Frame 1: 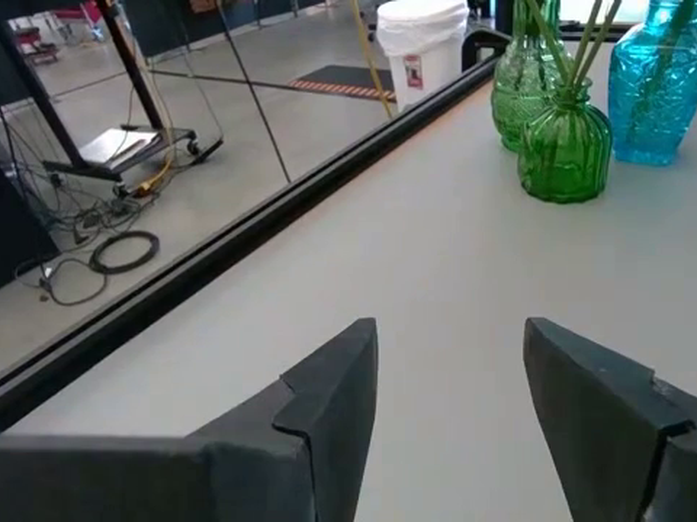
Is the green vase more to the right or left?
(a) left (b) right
b
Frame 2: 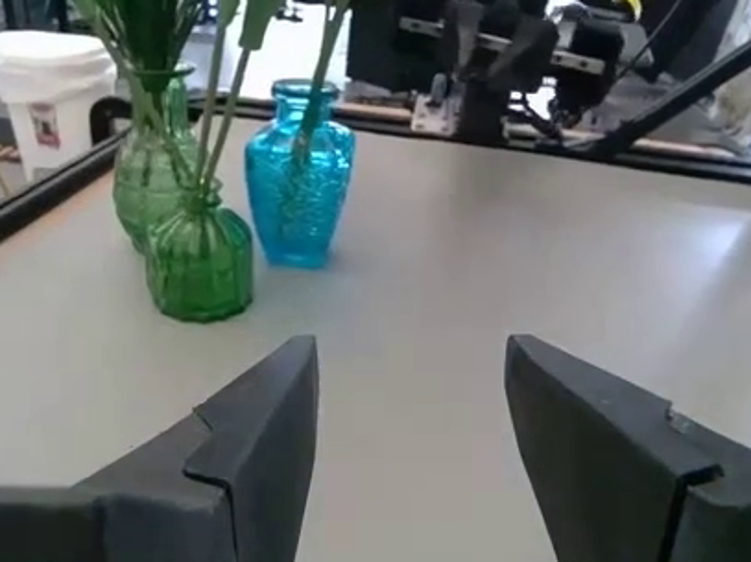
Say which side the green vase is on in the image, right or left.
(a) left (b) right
a
